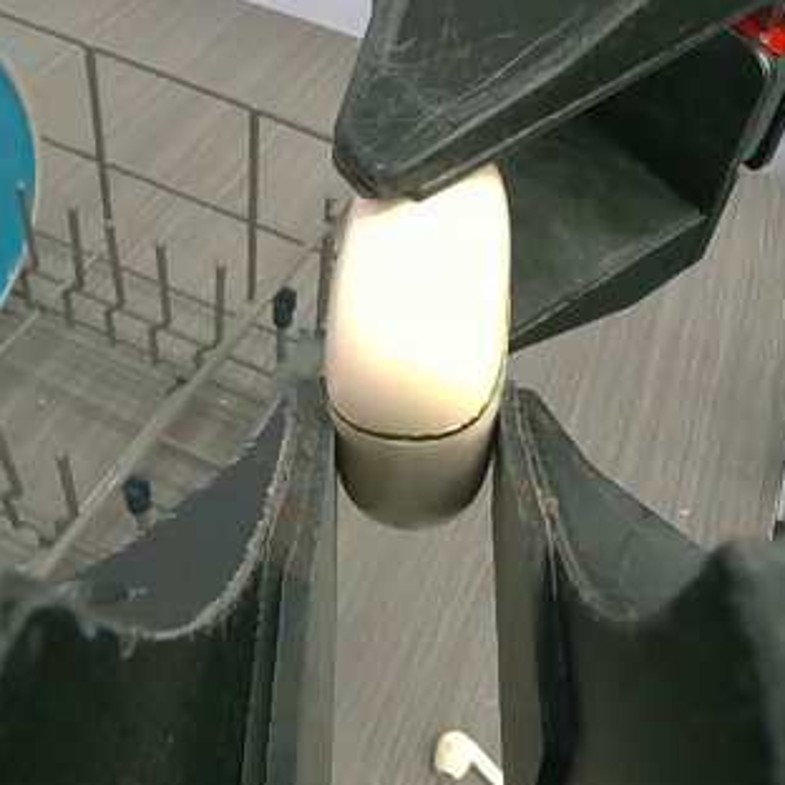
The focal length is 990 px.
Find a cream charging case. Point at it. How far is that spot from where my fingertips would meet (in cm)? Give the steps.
Where the fingertips would meet: pixel (418, 405), depth: about 14.9 cm
Cream charging case: pixel (418, 323), depth: about 11.6 cm
Forward = object depth - fingertip depth = 11.6 - 14.9 = -3.3 cm
Right of the fingertips: about 0.1 cm
Down from the fingertips: about -1.4 cm
Straight-line distance = sqrt(forward^2 + right^2 + down^2) = sqrt((-3.3)^2 + 0.1^2 + (-1.4)^2) = 3.6 cm
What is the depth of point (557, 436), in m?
0.118
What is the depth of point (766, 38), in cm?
16.9
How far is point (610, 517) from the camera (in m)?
0.092
